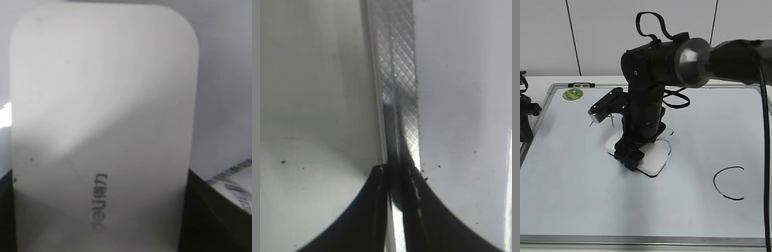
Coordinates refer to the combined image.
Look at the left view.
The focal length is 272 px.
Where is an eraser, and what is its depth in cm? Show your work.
Position in the image: (102, 138)
Edge pixels: (12, 134), (191, 134)
Apparent span = 191 - 12 = 179 px
Actual span: about 5.8 cm
Depth = focal length * actual span / apparent span = 272 * 5.8 / 179 = 8.8 cm
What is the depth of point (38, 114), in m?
0.085
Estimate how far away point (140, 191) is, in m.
0.091
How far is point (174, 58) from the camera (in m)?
0.084
